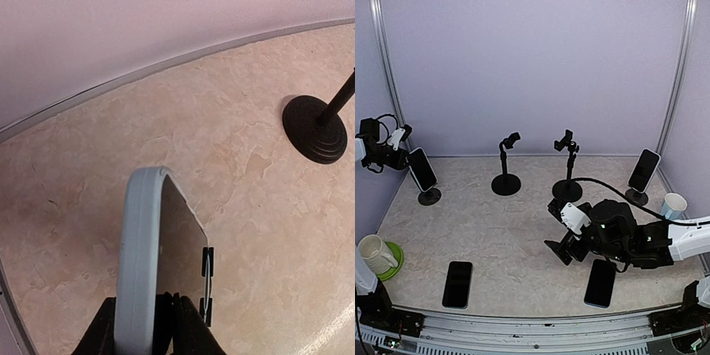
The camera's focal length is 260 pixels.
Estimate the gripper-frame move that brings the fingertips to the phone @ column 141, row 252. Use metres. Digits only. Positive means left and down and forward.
[0.00, -0.04, -0.01]
